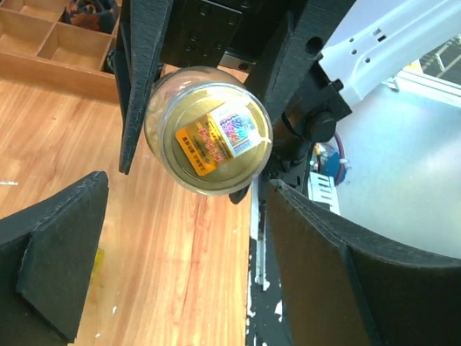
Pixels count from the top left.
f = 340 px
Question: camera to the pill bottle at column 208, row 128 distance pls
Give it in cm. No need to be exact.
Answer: ~11 cm

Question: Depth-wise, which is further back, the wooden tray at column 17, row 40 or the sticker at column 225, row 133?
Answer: the wooden tray

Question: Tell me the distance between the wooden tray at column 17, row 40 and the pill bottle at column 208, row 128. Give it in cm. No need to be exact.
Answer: ~50 cm

